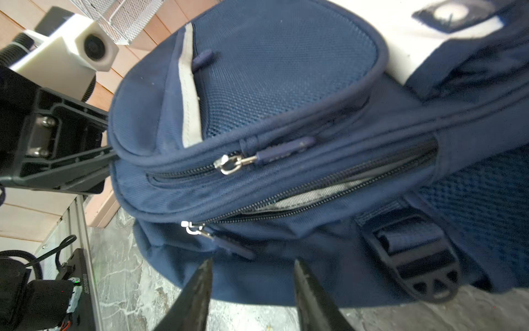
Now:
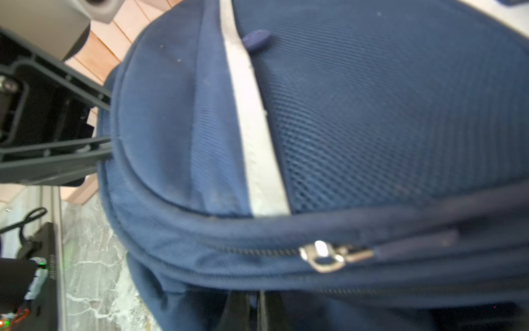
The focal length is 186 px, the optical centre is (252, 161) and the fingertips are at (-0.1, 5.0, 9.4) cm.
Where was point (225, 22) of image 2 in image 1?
[185, 51]
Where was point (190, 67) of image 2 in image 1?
[161, 86]
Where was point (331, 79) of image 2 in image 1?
[248, 70]
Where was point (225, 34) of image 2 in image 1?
[180, 58]
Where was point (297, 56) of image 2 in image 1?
[232, 62]
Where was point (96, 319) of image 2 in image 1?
[126, 316]
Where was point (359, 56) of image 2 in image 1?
[267, 52]
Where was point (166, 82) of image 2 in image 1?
[143, 98]
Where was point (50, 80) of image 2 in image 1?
[74, 114]
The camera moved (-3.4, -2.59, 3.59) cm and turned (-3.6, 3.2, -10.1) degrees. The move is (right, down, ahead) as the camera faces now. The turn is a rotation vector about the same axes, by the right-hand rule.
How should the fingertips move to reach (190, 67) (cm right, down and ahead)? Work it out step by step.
In image 1: (161, 86)
Lens distortion: small
Without the rotation = (161, 86) rotated by (3.6, -3.2, 10.1) degrees = (161, 53)
Shift in x = 161 - 190 = -29 px
Pixels from centre = 161 - 252 = -91 px
Depth = (focal length × move right - pixels from centre × move ahead) / shift = (186 × (-3.4) - (-91) × 3.59) / (-29) = (-632.4 - (-326.69)) / (-29) = -305.71 / (-29) = 10.5 cm
Right of the camera ≈ -3.5 cm
Down from the camera ≈ -5.0 cm
From the fingertips = (right, down, depth) - fingertips = (-3.5, -5.0, 10.5) - (-0.1, 5.0, 9.4) = (-3.4, -10.0, 1.1) cm
Between the fingers? no
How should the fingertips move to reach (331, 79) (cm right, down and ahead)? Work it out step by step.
In image 1: (248, 70)
Lens distortion: small
Without the rotation = (248, 70) rotated by (3.6, -3.2, 10.1) degrees = (255, 55)
Shift in x = 255 - 331 = -76 px
Pixels from centre = 255 - 252 = 3 px
Depth = (focal length × move right - pixels from centre × move ahead) / shift = (186 × (-3.4) - 3 × 3.59) / (-76) = (-632.4 - 10.77) / (-76) = -643.17 / (-76) = 8.5 cm
Right of the camera ≈ 3.7 cm
Down from the camera ≈ -3.5 cm
From the fingertips = (right, down, depth) - fingertips = (3.7, -3.5, 8.5) - (-0.1, 5.0, 9.4) = (3.8, -8.5, -0.9) cm
Between the fingers? no
